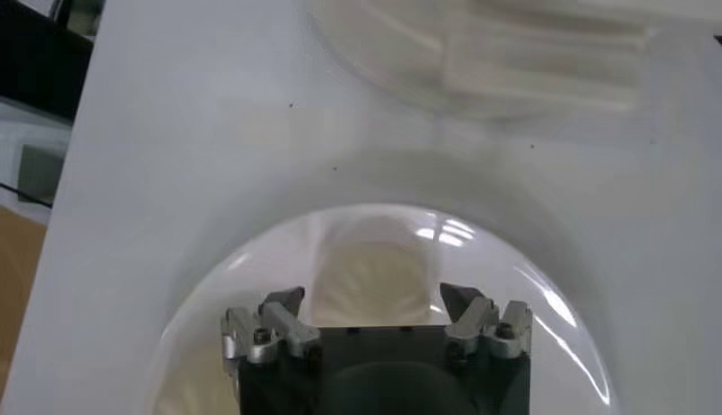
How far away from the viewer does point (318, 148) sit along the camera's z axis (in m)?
0.282

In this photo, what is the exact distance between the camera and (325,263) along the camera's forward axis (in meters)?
0.255

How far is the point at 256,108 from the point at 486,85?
0.586 ft

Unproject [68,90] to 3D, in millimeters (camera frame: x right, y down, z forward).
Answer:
(-552, -231, 687)

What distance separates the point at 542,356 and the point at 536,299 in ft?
0.135

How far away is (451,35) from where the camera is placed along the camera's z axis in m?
0.283

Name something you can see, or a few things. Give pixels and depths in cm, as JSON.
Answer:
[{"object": "bun", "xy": [375, 282], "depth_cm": 25.5}]

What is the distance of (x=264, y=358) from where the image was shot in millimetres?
142

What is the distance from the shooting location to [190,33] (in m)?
0.290

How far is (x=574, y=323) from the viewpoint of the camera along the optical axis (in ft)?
0.808

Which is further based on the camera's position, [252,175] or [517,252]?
[252,175]

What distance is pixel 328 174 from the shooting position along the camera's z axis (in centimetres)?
28.0

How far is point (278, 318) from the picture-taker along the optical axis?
0.546ft

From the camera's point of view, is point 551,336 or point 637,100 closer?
point 551,336

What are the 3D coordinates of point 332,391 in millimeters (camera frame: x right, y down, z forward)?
(-10, 59, 124)

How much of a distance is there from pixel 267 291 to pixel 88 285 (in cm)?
13.5

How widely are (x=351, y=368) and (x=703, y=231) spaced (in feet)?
0.998
